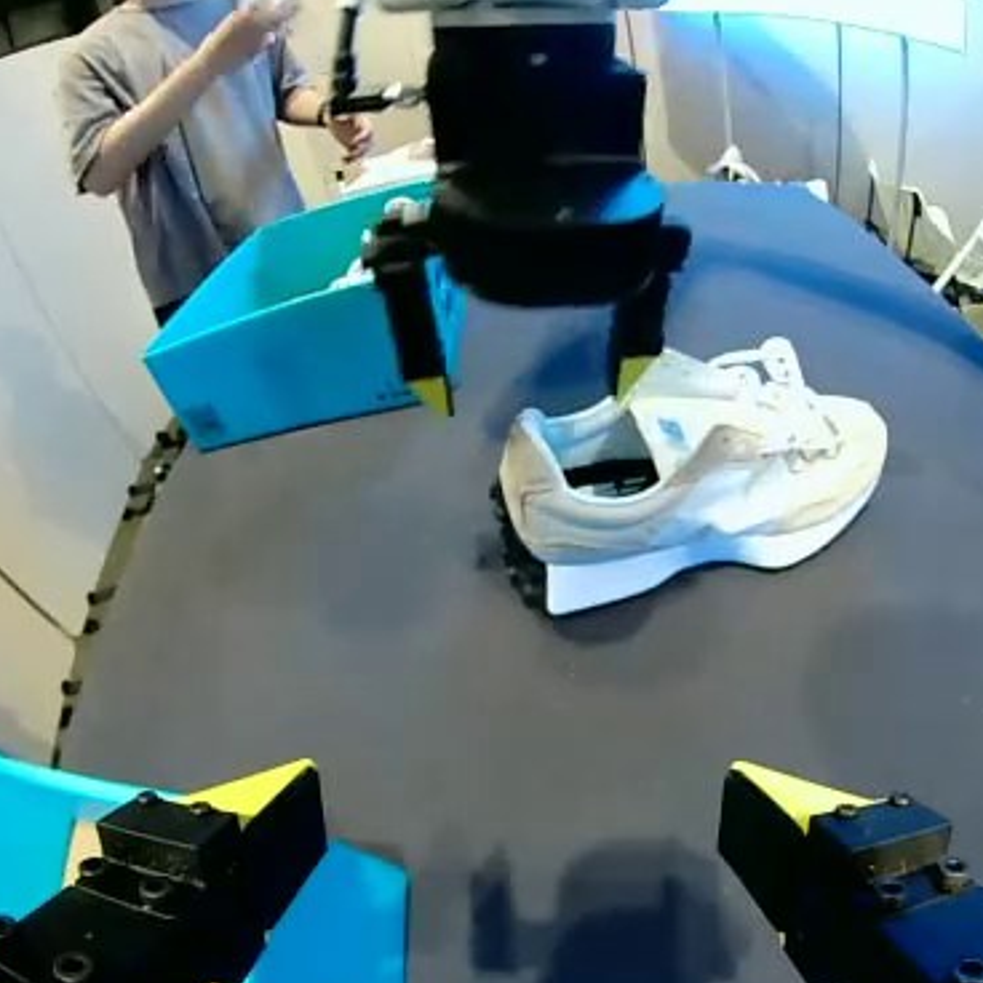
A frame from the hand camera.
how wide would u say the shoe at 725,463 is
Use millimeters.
135 millimeters, roughly.
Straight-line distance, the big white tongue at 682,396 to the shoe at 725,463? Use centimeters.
Approximately 5.8 centimeters.
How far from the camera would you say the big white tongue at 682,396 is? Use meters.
About 0.327 meters.
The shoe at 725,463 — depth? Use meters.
0.295 meters.
